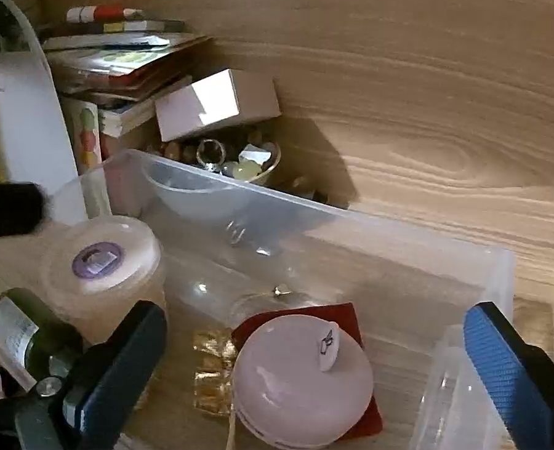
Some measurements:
depth of the point at (x=524, y=378) - 2.8 in
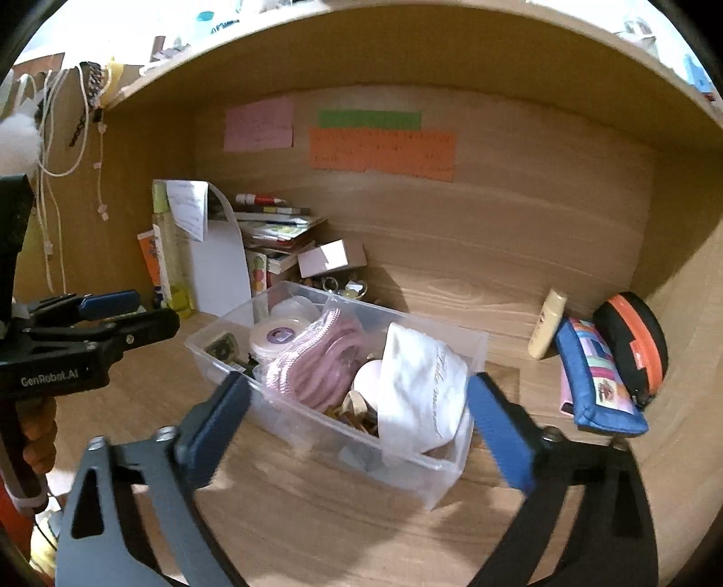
depth of the point at (x=470, y=433) - 6.2 in
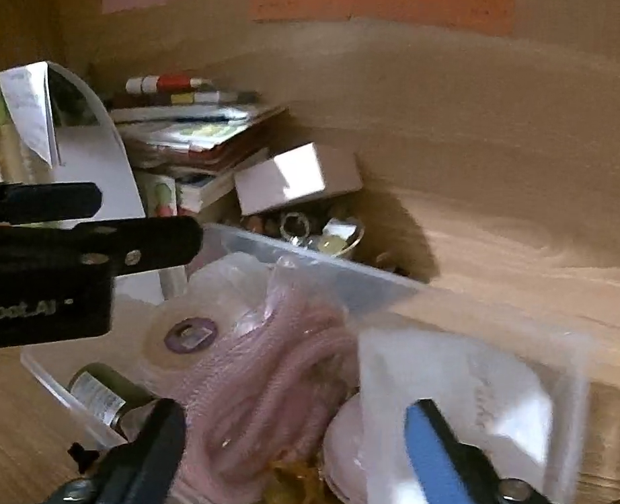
depth of the point at (x=478, y=396) - 5.5 in
